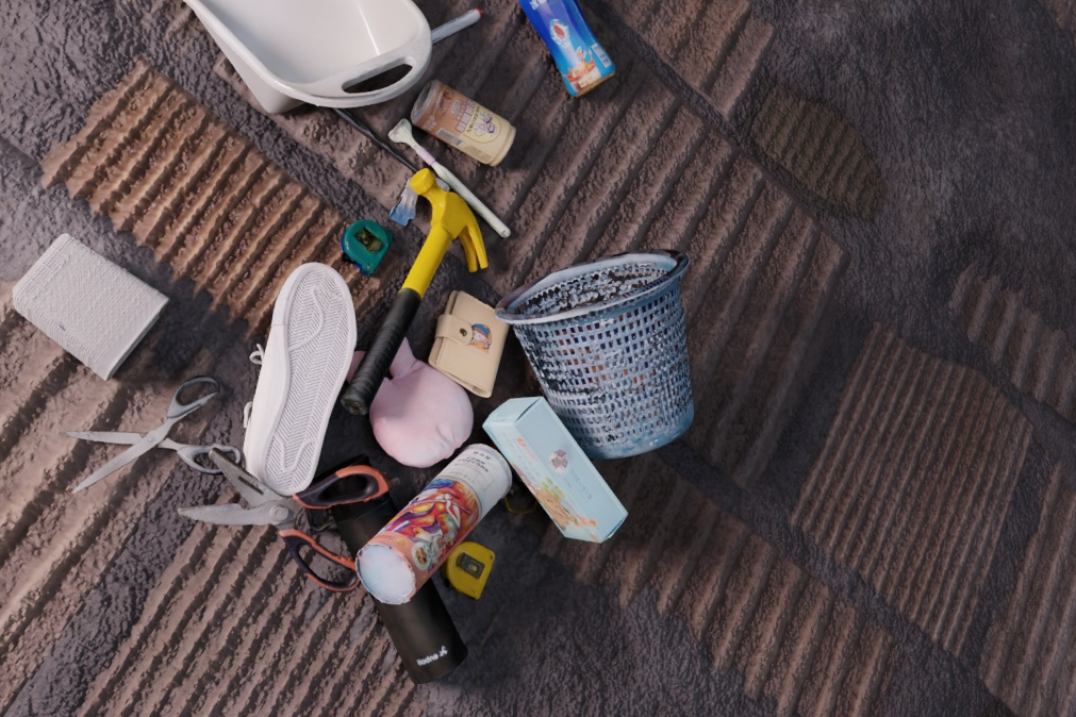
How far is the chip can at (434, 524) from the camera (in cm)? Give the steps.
Edge pixels: (497, 451), (369, 592)
True size across the view ≈ 19.9 cm
Size in the image = sqrt((497 - 369)^2 + (592 - 451)^2) = 190 px
Focal length ≈ 980 px
Depth = focal length * true size / size in the image = 980 * 19.9 / 190 = 102.6 cm
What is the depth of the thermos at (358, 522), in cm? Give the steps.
Edge pixels: (340, 463), (445, 676)
True size across the view ≈ 25.4 cm
Size in the image = sqrt((445 - 340)^2 + (676 - 463)^2) = 237 px
Depth = focal length * true size / size in the image = 980 * 25.4 / 237 = 105.0 cm
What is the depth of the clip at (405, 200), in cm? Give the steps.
Edge pixels: (408, 180), (402, 226)
True size across the view ≈ 5.4 cm
Size in the image = sqrt((408 - 402)^2 + (226 - 180)^2) = 46 px
Depth = focal length * true size / size in the image = 980 * 5.4 / 46 = 115.0 cm
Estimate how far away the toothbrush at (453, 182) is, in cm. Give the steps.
Edge pixels: (400, 120), (509, 237)
True size across the view ≈ 19.1 cm
Size in the image = sqrt((509 - 400)^2 + (237 - 120)^2) = 160 px
Depth = focal length * true size / size in the image = 980 * 19.1 / 160 = 117.0 cm
